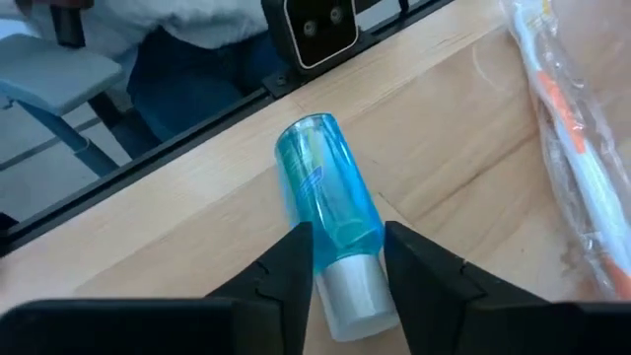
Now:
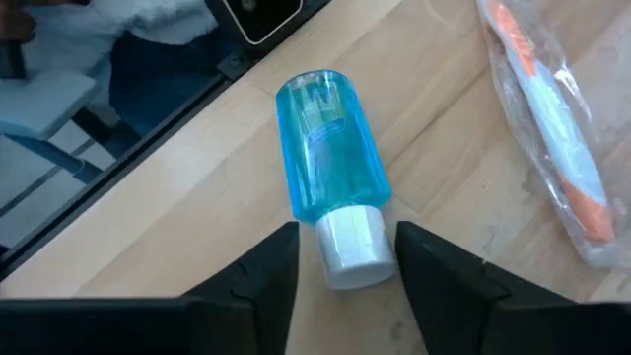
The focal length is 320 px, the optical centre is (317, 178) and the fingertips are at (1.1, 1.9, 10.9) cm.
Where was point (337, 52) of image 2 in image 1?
[384, 91]
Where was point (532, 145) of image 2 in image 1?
[577, 219]
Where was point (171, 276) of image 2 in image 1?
[174, 286]
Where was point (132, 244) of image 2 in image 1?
[139, 250]
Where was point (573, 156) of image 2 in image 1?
[618, 235]
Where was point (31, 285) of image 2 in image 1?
[32, 268]
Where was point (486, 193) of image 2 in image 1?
[525, 258]
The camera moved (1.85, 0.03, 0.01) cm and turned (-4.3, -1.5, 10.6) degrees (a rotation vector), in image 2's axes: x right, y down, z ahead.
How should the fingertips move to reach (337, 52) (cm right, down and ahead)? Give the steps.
Match in image 1: (384, 91)
Lens distortion: small
With the camera's turn undone = (384, 91) rotated by (4.3, 1.5, -10.6) degrees = (375, 52)
Disparity in x = 375 - 337 = 38 px
Pixels from centre = 375 - 317 = 58 px
Depth = (focal length * move right - pixels from centre * move ahead) / disparity = (320 * 1.85 - 58 * 0.01) / 38 = (592 - 0.58) / 38 = 591.42 / 38 = 15.6 cm
Right of the camera = (x - centre x) * depth / focal length = (337 - 317) * 15.6 / 320 = 1.0 cm
Down from the camera = (y - centre y) * depth / focal length = (52 - 178) * 15.6 / 320 = -6.1 cm
Offset = (right, down, depth) - fingertips = (1.0, -6.1, 15.6) - (1.1, 1.9, 10.9) = (-0.1, -8.0, 4.7) cm
Would the fingertips close on that exact spot? no
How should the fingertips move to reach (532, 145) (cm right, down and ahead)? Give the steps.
Match in image 1: (577, 219)
Lens distortion: small
With the camera's turn undone = (577, 219) rotated by (4.3, 1.5, -10.6) degrees = (592, 145)
Disparity in x = 592 - 532 = 60 px
Pixels from centre = 592 - 317 = 275 px
Depth = (focal length * move right - pixels from centre * move ahead) / disparity = (320 * 1.85 - 275 * 0.01) / 60 = (592 - 2.75) / 60 = 589.25 / 60 = 9.8 cm
Right of the camera = (x - centre x) * depth / focal length = (532 - 317) * 9.8 / 320 = 6.6 cm
Down from the camera = (y - centre y) * depth / focal length = (145 - 178) * 9.8 / 320 = -1.0 cm
Offset = (right, down, depth) - fingertips = (6.6, -1.0, 9.8) - (1.1, 1.9, 10.9) = (5.5, -2.9, -1.1) cm
Would the fingertips close on that exact spot? no
